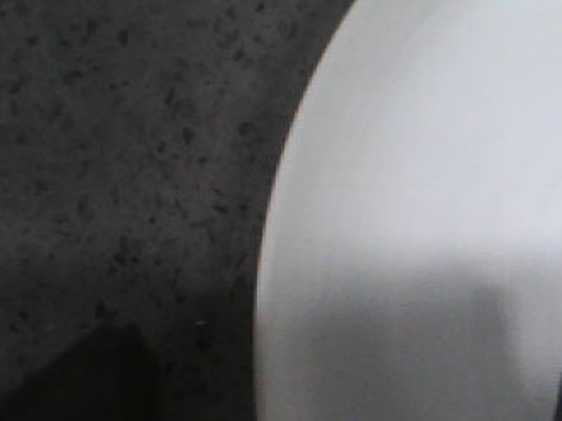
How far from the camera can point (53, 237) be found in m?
0.140

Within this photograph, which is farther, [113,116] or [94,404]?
[113,116]

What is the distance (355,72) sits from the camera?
132 mm

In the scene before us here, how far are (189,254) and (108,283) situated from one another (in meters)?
0.014

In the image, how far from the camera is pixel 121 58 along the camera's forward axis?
0.146 meters

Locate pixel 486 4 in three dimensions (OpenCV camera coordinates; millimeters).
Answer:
(36, -37, 146)

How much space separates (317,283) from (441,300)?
3.0 cm

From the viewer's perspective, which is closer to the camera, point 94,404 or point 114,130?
point 94,404

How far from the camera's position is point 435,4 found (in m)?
0.139

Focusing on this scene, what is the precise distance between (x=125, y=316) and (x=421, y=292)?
0.051 metres

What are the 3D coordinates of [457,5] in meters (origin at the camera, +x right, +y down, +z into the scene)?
(0.030, -0.035, 0.142)

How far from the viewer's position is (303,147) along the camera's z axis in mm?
126

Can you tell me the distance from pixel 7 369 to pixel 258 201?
1.87 inches

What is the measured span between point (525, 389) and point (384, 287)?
3.3 centimetres

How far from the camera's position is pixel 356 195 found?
137 mm

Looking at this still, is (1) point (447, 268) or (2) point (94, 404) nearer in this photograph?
(2) point (94, 404)

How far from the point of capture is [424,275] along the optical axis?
14.7 cm

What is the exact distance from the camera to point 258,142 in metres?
0.147

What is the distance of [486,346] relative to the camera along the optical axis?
0.489 feet

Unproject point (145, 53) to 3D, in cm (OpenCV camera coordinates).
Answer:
(-2.3, -2.7, 14.6)

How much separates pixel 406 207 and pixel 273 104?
0.097 ft
